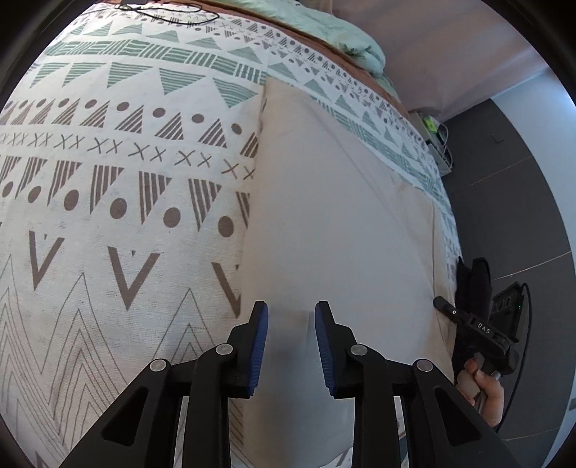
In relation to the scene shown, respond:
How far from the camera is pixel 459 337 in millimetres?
275

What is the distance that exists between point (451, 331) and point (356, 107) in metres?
0.515

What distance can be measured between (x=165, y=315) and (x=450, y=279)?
1.871ft

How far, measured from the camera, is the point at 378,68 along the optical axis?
0.718 metres

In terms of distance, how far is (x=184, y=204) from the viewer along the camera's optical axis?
152 millimetres

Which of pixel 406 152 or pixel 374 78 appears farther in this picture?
pixel 374 78

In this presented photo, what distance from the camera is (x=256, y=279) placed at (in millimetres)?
152

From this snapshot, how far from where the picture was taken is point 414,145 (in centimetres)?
60.6

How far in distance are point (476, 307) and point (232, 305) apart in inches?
21.02

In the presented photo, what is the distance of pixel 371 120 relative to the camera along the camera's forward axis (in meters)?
0.458

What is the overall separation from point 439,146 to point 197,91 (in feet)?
5.427

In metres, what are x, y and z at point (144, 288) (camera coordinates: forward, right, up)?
(0.116, -0.090, -0.024)

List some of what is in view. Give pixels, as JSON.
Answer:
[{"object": "large beige garment", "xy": [335, 223]}]

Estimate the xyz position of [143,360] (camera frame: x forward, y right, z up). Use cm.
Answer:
(10.1, -8.8, -6.7)

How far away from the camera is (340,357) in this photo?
2.95 inches

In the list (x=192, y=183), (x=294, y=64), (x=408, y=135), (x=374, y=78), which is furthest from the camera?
(x=374, y=78)

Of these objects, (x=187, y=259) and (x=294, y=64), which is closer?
(x=187, y=259)

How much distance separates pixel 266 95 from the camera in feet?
0.811
